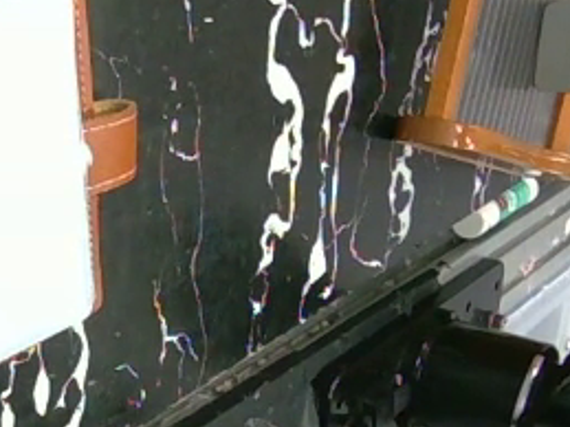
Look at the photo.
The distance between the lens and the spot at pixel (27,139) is 239 millimeters.
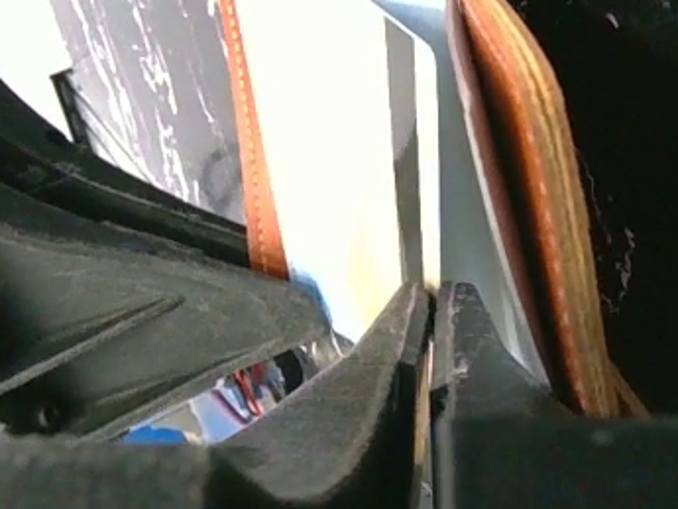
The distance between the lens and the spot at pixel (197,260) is 209 millimeters.
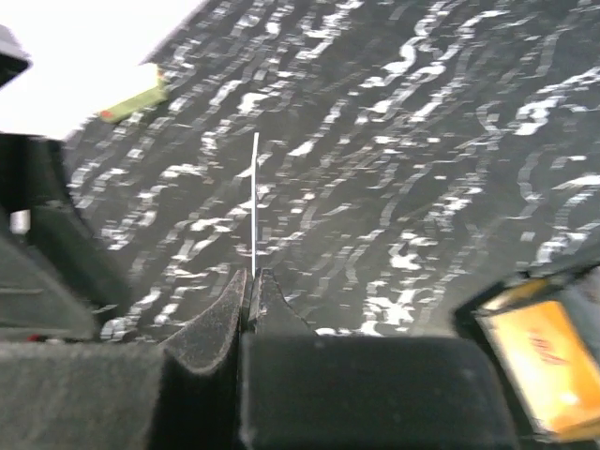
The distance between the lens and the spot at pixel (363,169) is 478 millimeters.
